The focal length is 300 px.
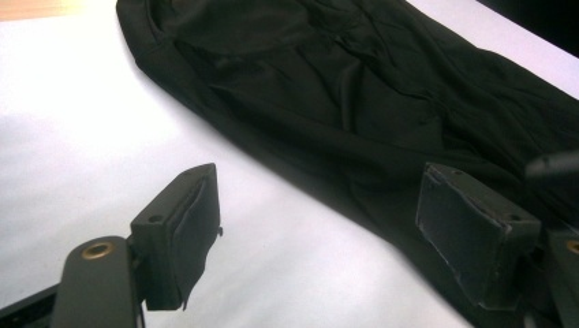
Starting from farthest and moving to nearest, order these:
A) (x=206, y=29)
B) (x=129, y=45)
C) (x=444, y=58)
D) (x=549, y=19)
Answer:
(x=549, y=19) → (x=444, y=58) → (x=206, y=29) → (x=129, y=45)

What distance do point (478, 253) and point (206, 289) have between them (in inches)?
4.69

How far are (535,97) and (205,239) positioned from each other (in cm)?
37.1

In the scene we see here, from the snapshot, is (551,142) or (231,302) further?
(551,142)

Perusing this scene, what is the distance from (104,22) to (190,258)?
10.36 inches

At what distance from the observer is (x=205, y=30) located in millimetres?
260

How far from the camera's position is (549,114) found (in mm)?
295

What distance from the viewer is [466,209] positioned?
7.6cm

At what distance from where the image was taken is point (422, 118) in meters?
0.245

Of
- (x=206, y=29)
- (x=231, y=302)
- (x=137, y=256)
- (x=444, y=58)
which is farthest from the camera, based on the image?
(x=444, y=58)

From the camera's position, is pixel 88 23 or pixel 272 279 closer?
pixel 272 279

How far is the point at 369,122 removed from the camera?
232 mm

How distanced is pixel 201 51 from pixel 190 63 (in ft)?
0.067

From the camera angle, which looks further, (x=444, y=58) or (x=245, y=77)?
(x=444, y=58)

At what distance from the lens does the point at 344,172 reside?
7.70 inches

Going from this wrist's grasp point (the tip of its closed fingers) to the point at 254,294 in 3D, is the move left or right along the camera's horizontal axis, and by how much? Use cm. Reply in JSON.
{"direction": "left", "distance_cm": 2.7}

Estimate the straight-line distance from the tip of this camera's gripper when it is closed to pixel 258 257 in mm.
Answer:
67

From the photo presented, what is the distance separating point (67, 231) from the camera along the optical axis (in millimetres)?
147

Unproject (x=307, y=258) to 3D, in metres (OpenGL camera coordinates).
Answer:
(0.010, -0.052, -0.163)

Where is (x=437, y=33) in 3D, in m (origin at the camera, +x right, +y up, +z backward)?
(0.168, 0.149, -0.335)

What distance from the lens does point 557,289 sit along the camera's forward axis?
5.5 cm

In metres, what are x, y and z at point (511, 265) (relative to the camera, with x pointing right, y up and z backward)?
(0.050, -0.023, -0.067)

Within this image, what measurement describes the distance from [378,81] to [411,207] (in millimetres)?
127

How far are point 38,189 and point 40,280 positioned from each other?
0.051m

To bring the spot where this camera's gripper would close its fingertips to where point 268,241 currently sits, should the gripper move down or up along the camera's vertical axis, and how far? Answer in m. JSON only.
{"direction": "down", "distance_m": 0.035}

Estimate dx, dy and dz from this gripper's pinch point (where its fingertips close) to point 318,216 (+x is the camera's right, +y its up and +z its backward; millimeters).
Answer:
(8, -24, -66)

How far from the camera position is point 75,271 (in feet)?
0.188
